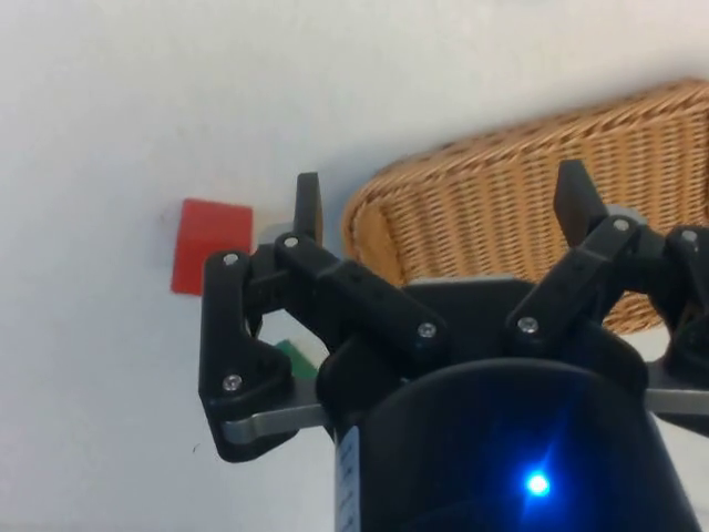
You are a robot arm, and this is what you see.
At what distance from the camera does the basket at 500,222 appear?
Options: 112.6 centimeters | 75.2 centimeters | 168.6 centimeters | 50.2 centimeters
50.2 centimeters
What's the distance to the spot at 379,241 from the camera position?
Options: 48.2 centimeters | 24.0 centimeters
48.2 centimeters
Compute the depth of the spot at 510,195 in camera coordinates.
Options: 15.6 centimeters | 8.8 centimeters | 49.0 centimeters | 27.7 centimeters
49.0 centimeters
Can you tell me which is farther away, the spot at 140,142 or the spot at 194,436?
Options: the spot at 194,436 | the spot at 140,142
the spot at 194,436
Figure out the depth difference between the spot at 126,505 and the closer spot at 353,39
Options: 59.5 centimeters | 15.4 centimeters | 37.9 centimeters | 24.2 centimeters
24.2 centimeters
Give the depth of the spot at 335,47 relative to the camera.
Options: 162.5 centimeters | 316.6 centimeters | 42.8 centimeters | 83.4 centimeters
42.8 centimeters
